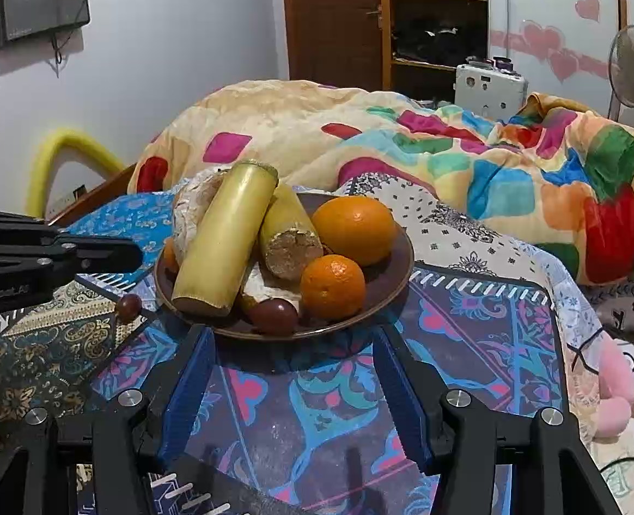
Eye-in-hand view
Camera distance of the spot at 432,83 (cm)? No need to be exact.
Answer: 187 centimeters.
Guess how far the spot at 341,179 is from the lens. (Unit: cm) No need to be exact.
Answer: 47 centimeters.
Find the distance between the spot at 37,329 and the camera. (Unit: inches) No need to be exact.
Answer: 8 inches.
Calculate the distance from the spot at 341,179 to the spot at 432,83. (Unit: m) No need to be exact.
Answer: 1.87 meters.
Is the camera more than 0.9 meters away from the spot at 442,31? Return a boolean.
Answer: True
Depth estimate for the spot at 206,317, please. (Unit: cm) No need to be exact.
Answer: 19 centimeters.
